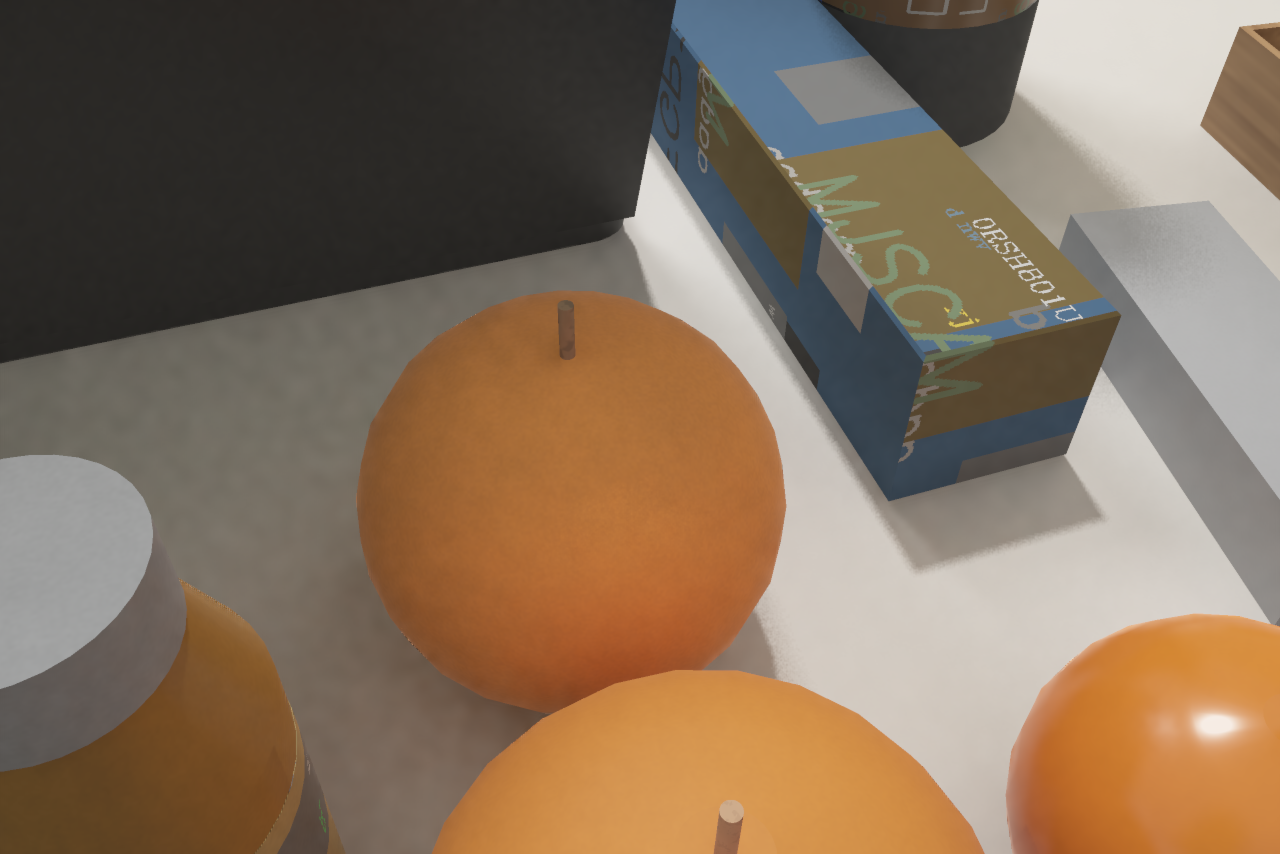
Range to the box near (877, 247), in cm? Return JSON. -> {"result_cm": 25.3}
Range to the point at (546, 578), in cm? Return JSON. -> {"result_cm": 17.6}
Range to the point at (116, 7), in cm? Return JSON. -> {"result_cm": 20.9}
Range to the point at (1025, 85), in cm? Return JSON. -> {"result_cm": 38.6}
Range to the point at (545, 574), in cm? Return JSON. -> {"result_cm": 17.6}
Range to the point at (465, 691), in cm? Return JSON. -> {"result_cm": 22.5}
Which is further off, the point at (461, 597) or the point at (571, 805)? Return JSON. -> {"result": "point at (461, 597)"}
